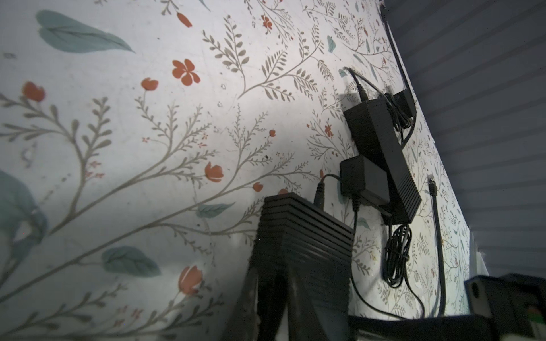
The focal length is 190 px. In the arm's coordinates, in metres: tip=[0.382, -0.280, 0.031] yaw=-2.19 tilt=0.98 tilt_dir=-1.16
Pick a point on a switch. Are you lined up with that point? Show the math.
Switch: pixel (304, 236)
Going straight down, the gripper lands at: (271, 281)
Offset right in the picture ≈ 0.022 m
Offset up in the picture ≈ 0.019 m
Picture right, in the arm's axes = (cos(yaw), sin(yaw)) = (cos(-2.19), sin(-2.19)) = (-0.580, -0.814)
Picture up, in the arm's axes = (-sin(yaw), cos(yaw)) = (0.814, -0.580)
Move = offset right × picture right + offset up × picture up = 0.022 × (-0.580, -0.814) + 0.019 × (0.814, -0.580) = (0.003, -0.029) m
Target = tip + move = (0.382, -0.280) + (0.003, -0.029) = (0.385, -0.309) m
Distance to move = √(0.003² + (-0.029)²) = 0.029 m
Lined up (within 0.02 m)? 0.029 ≥ 0.02, so no
